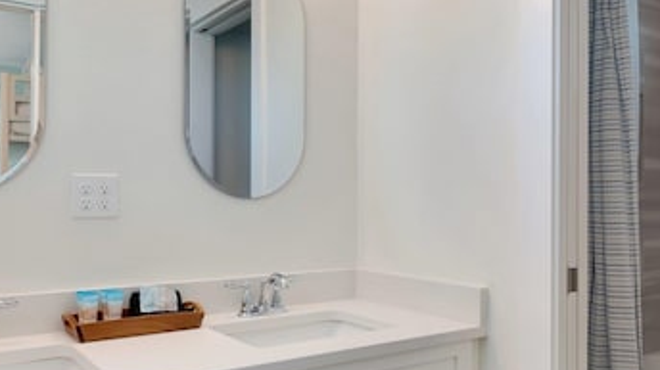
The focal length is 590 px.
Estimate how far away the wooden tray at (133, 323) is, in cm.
153.3
